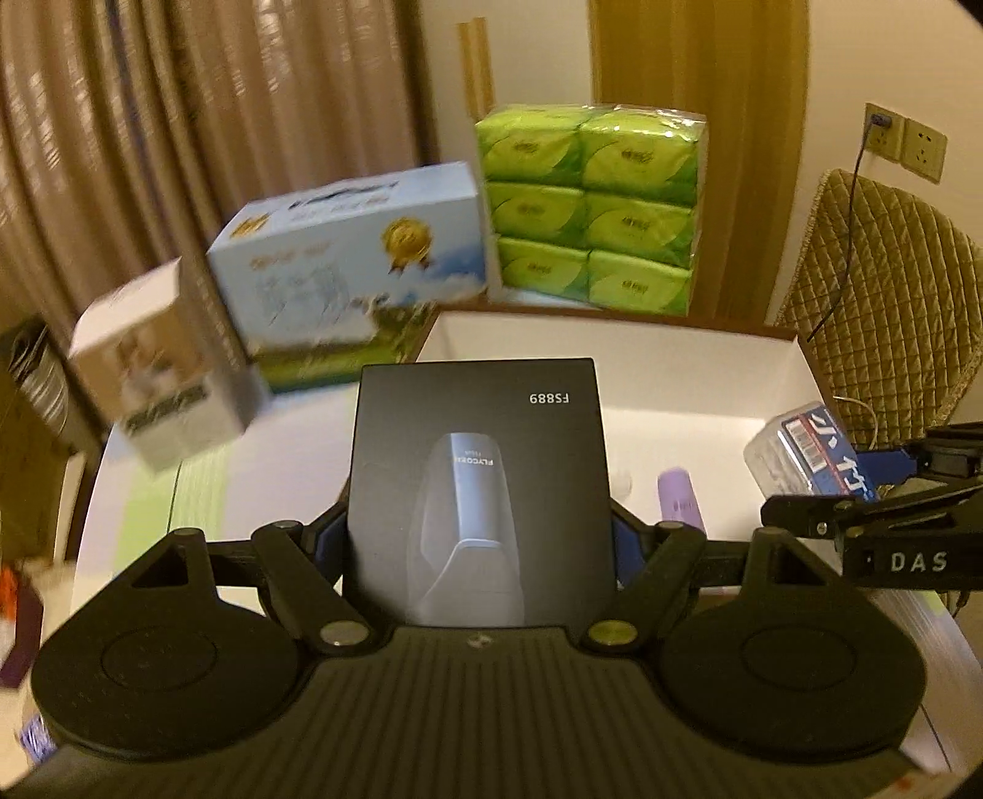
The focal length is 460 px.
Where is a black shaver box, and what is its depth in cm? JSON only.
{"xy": [479, 506], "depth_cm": 12.0}
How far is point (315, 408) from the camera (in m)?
0.496
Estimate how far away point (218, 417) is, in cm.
44.1
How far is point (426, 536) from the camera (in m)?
0.118
